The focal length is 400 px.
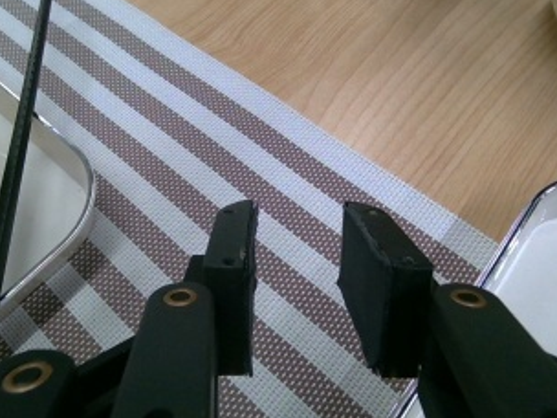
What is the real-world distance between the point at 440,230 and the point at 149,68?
15.8 cm

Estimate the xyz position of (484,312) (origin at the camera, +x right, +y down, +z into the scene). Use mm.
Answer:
(34, 17, 68)

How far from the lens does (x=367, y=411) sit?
131 mm

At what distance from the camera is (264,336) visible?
0.463 ft

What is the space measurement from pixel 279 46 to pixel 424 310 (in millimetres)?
169

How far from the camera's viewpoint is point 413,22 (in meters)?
0.215

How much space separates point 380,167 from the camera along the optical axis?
17.3 cm

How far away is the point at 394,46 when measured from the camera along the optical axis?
0.678ft

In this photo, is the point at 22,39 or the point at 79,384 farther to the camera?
the point at 22,39

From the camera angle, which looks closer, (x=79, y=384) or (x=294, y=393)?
(x=79, y=384)

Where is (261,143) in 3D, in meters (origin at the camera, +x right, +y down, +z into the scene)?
(-0.008, -0.029, 0.179)

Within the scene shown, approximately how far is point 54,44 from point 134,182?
104 millimetres

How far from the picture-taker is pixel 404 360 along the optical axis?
7.9 cm

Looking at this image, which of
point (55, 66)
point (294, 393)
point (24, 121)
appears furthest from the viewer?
point (55, 66)

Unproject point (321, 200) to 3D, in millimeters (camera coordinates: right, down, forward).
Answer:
(18, -3, 166)

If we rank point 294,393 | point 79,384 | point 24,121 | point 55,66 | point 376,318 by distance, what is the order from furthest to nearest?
point 55,66, point 24,121, point 294,393, point 376,318, point 79,384

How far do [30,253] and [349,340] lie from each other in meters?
0.127

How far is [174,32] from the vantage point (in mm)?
212

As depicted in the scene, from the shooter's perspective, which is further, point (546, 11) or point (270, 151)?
point (546, 11)

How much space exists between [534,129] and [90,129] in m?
0.204

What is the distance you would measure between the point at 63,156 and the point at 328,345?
132 millimetres

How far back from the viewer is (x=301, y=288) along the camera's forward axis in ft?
0.489

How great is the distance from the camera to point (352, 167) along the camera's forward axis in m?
0.173
